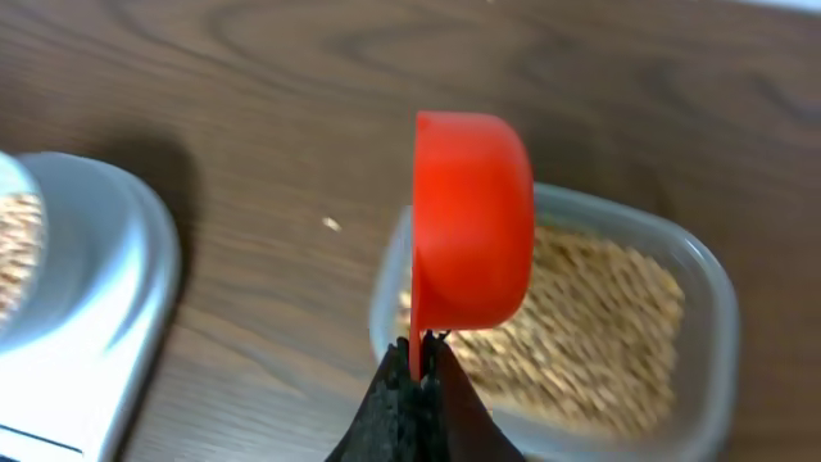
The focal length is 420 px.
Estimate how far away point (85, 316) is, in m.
0.232
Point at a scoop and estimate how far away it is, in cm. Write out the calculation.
Position in the image: (471, 166)
Opposite edges: (413, 245), (531, 248)
Apparent span = √((531 - 413)² + (248 - 245)²) = 118 px
Real span ≈ 2.7 cm
Depth = focal length × real span / apparent span = 420 × 2.7 / 118 = 9.6 cm
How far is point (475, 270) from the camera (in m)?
0.090
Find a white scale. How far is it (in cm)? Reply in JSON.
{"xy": [72, 372], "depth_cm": 23.9}
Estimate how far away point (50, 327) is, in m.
0.223
